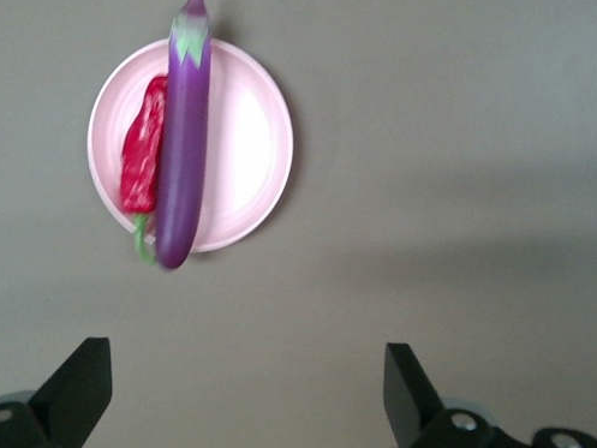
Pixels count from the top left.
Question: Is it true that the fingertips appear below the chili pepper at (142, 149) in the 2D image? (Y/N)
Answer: Y.

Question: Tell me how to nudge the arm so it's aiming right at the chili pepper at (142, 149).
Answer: Roughly 11.3 centimeters to the left and 7.9 centimeters up.

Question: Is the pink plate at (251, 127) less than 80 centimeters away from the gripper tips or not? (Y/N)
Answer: Y

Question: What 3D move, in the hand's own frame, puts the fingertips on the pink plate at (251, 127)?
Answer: Using the gripper's own axes, the move from the fingertips to the pink plate at (251, 127) is 1.5 centimeters to the left, 10.0 centimeters up and 28.8 centimeters forward.

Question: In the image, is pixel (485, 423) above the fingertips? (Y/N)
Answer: N.

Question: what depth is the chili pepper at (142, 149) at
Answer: Somewhere near 42.1 centimeters.

